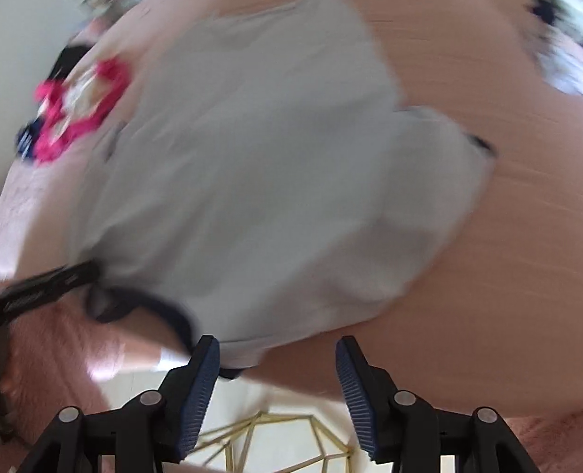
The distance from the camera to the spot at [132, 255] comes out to 0.25 m.
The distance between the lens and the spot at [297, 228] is 0.22 m.
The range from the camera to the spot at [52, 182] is 0.38 m.
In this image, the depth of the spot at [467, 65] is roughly 0.25 m.
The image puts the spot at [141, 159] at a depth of 0.31 m.
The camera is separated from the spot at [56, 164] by 0.40 m.
